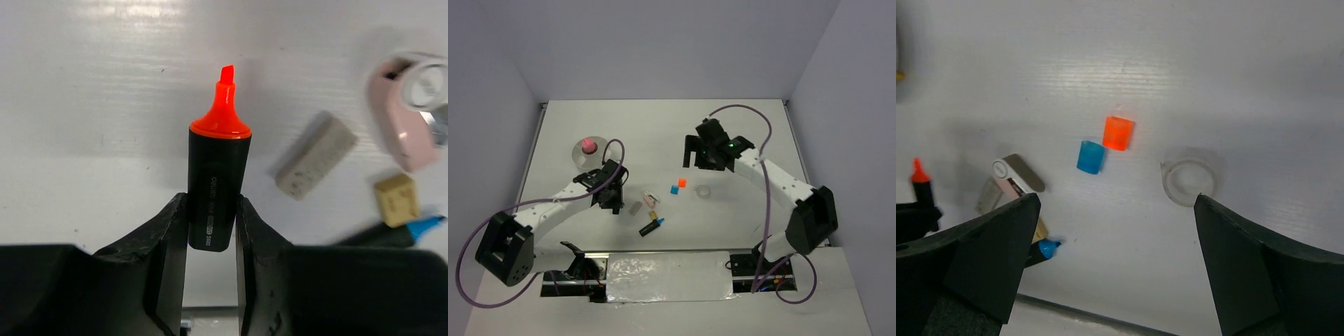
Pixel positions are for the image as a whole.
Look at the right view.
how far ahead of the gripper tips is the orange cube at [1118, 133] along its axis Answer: approximately 12.4 cm
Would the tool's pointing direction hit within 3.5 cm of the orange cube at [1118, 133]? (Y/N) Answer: N
